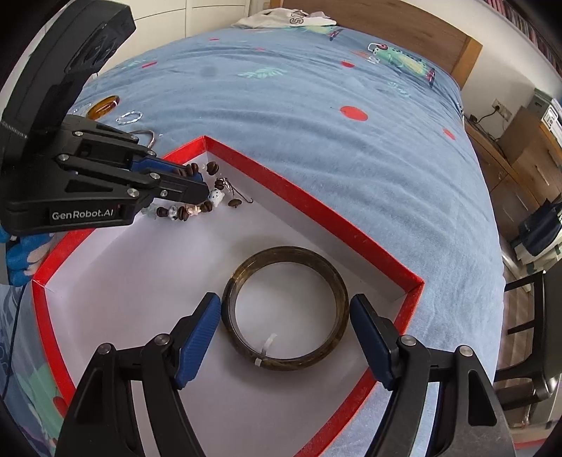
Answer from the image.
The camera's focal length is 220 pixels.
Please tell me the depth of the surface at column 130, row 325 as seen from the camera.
0.111 metres.
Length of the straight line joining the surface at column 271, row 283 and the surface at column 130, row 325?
0.104 metres.
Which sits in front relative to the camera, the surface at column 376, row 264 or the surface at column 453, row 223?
The surface at column 376, row 264.
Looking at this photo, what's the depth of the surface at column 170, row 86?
0.263 metres.
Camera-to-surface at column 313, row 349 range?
0.118 metres.
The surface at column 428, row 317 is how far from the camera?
0.133 metres.
